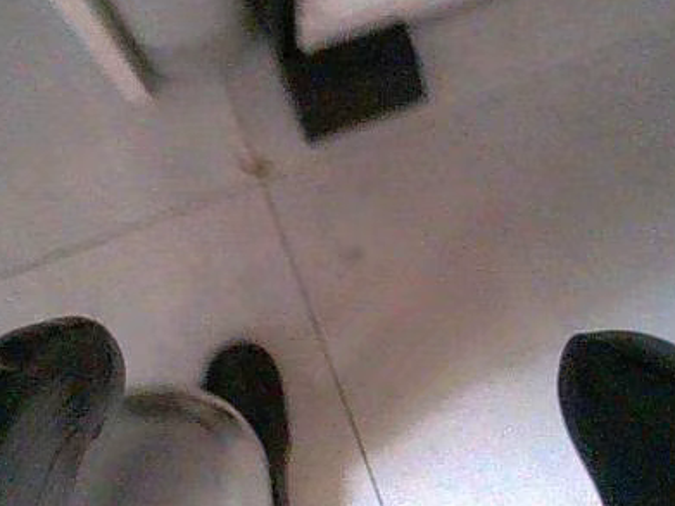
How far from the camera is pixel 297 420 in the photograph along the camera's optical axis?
1.978ft

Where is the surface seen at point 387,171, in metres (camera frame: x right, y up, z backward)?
(0.043, 0.071, -0.622)

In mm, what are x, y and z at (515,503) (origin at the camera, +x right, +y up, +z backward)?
(151, -215, -604)

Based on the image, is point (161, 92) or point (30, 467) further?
point (161, 92)

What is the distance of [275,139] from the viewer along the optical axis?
2.039 ft

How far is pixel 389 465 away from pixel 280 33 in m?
0.371

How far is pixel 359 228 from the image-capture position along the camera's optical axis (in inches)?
24.35

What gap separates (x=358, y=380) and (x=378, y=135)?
0.706 feet

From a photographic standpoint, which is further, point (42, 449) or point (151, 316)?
point (151, 316)

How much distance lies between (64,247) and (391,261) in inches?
11.38

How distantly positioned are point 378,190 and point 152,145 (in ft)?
0.669

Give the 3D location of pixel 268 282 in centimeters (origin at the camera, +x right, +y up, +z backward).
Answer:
(-6.1, -2.6, -61.1)

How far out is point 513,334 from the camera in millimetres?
616

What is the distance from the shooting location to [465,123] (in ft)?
2.059

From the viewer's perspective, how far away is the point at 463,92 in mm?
629

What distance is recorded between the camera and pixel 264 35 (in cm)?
62.1

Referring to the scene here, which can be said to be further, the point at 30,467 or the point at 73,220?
the point at 73,220

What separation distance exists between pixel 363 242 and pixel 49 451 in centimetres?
54.4

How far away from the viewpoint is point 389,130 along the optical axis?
625 mm

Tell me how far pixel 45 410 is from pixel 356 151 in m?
0.560

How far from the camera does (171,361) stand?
0.602 m
